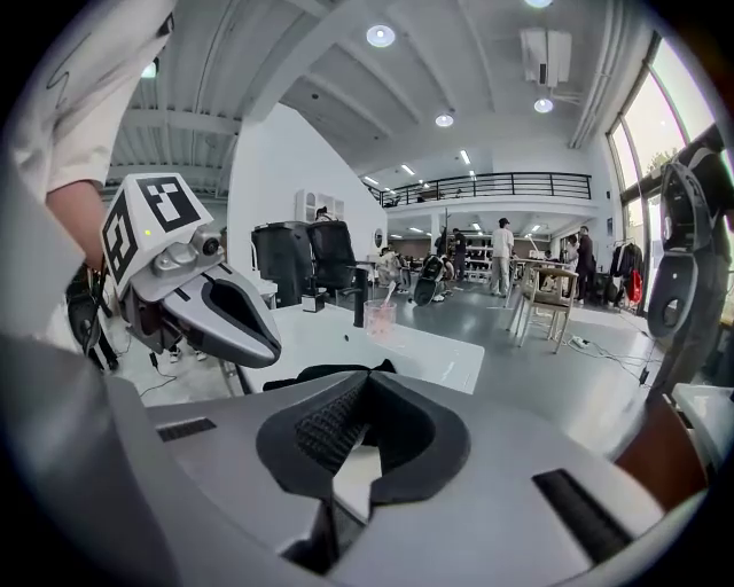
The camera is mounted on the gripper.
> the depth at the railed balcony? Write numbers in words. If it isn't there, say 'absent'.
three hundred eighty-nine centimetres
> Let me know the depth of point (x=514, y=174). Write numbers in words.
three hundred forty-four centimetres
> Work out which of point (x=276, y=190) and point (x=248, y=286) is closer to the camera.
point (x=248, y=286)
